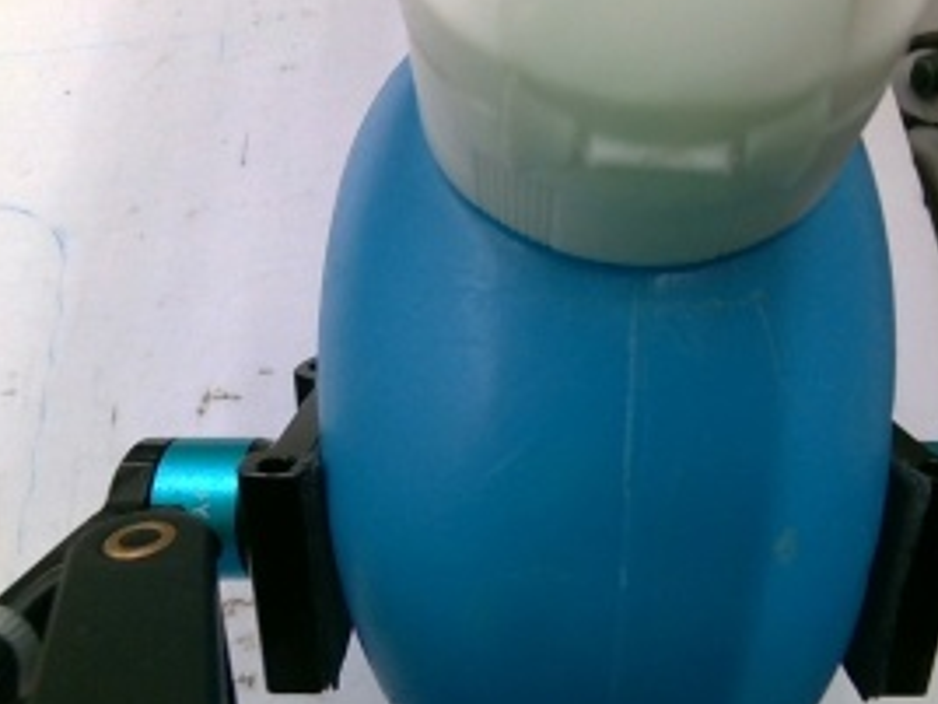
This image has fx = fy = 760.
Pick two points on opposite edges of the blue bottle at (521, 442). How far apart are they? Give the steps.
Physical size ≈ 6.0 cm
Endpoints: (319, 412), (880, 496)
Size in the image = √((880 − 319)² + (496 − 412)²) = 567 px
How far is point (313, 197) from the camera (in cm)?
27.4
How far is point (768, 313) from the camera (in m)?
0.070
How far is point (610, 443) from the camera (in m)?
0.069
